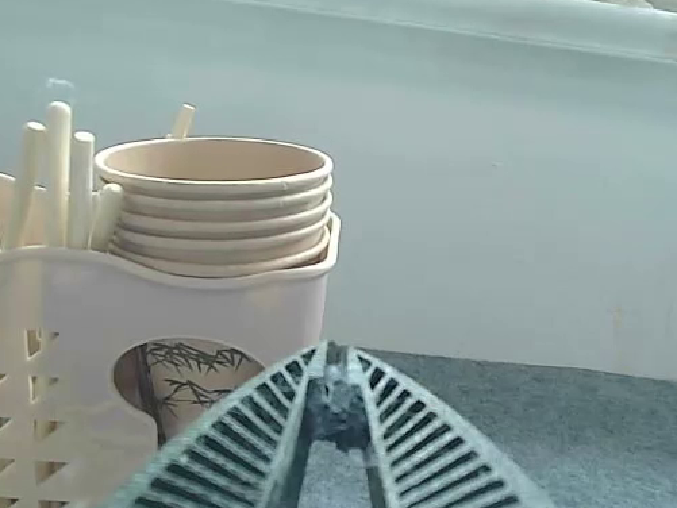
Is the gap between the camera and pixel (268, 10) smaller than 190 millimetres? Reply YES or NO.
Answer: NO
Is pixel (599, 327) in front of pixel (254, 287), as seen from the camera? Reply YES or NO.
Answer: NO
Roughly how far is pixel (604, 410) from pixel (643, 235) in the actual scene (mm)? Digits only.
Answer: 131
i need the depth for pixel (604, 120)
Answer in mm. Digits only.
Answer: 416
